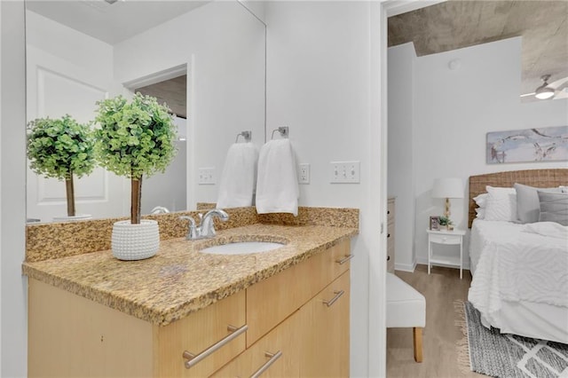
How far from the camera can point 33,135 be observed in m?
0.86

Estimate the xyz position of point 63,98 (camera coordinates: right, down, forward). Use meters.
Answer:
(-0.68, -0.28, 0.93)

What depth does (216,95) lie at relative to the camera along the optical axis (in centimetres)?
160

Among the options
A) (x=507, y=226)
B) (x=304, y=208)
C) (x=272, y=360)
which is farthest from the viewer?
(x=507, y=226)

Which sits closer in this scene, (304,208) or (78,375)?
(78,375)

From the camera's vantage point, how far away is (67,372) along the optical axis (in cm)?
71

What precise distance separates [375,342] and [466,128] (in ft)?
11.1

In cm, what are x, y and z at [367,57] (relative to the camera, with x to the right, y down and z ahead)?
(42, -65, 150)

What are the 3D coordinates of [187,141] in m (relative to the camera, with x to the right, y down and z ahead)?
(-0.44, -0.22, 1.39)

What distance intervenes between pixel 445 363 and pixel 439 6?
3.07 metres

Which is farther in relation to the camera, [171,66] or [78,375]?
[171,66]

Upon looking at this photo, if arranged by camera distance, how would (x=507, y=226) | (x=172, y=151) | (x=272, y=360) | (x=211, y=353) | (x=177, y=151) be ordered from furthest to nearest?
(x=507, y=226)
(x=177, y=151)
(x=172, y=151)
(x=272, y=360)
(x=211, y=353)

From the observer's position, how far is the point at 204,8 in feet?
4.87

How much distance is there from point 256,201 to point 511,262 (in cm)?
186

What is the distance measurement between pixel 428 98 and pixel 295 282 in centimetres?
392

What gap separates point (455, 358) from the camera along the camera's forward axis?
1.92 m

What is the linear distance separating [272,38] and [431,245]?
3401 mm

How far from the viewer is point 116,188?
1.05 m

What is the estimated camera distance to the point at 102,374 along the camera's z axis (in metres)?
0.64

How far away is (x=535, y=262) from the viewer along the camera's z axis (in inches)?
81.2

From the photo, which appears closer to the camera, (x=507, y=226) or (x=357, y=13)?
(x=357, y=13)

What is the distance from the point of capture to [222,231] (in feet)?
4.94

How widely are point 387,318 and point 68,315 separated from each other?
5.28 feet
